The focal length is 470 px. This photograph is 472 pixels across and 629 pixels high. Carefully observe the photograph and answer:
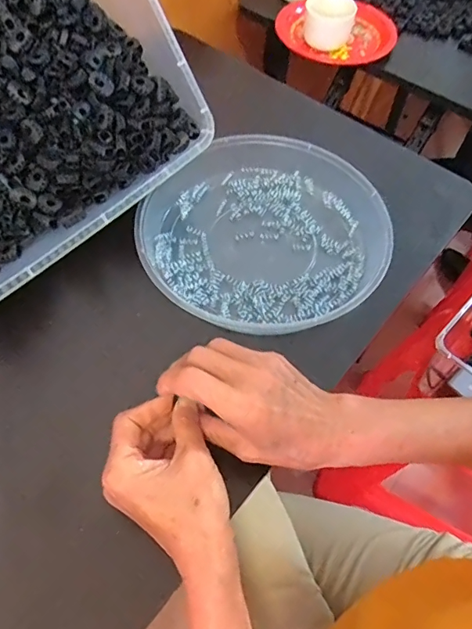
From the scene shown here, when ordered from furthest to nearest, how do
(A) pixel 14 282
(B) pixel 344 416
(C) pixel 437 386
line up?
(C) pixel 437 386, (A) pixel 14 282, (B) pixel 344 416

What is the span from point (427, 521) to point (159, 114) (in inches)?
32.58

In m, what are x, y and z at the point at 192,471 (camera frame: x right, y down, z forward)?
(-0.027, 0.097, 0.292)

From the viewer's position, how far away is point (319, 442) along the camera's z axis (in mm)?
311

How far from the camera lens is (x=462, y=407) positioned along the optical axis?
13.56 inches

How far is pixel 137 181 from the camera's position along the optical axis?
1.397ft

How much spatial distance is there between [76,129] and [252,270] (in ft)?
0.661

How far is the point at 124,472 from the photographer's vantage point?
0.958ft

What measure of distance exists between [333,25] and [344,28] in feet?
0.055

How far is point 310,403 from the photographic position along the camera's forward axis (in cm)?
31.8

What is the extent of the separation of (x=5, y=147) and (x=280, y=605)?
47.3cm

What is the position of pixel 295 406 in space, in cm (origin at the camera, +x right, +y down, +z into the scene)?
(3.9, 6.0, 30.8)

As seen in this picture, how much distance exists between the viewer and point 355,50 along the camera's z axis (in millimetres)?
665

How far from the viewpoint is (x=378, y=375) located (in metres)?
1.206

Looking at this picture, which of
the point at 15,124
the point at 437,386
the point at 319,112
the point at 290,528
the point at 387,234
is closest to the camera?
the point at 15,124

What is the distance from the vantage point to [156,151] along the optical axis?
419mm

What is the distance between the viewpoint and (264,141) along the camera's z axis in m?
0.508

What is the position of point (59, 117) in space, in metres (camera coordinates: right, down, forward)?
(-0.155, -0.173, 0.413)

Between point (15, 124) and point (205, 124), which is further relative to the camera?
point (205, 124)

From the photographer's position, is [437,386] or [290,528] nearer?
[290,528]

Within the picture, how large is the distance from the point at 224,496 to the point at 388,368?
98.7cm

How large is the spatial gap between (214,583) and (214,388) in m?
0.112

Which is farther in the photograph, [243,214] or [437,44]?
[437,44]
